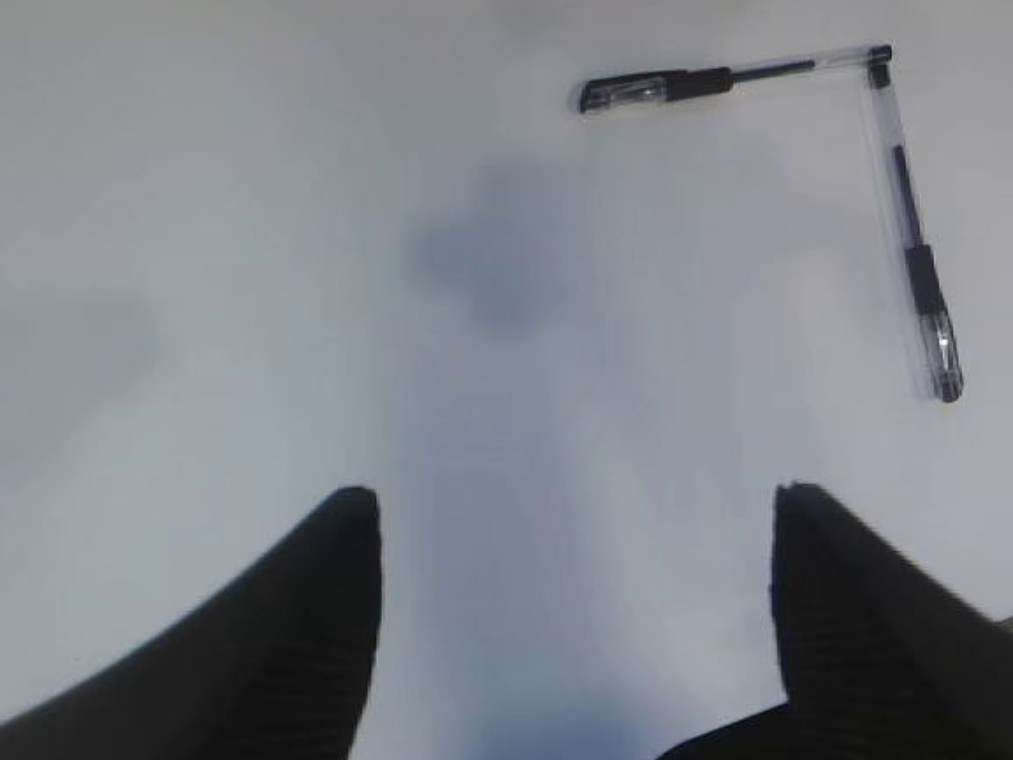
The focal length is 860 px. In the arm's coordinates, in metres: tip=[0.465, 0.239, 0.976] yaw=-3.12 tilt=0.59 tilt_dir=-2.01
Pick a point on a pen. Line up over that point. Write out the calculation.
Pen: pixel (665, 85)
Going straight down, the gripper lands at: (409, 487)
Gap right in the picture ≈ 0.098 m
Gap up in the picture ≈ 0.163 m
Picture right, in the arm's axes = (cos(yaw), sin(yaw)) = (cos(-3.12), sin(-3.12)) = (-1.000, -0.022)
Picture up, in the arm's axes = (-sin(yaw), cos(yaw)) = (0.022, -1.000)
Move = gap right × picture right + gap up × picture up = 0.098 × (-1.000, -0.022) + 0.163 × (0.022, -1.000) = (-0.094, -0.165) m
Target = tip + move = (0.465, 0.239) + (-0.094, -0.165) = (0.371, 0.074) m
Length of the move = √((-0.094)² + (-0.165)²) = 0.190 m
Lined up before the move (within 0.02 m)? 0.190 ≥ 0.02, so no
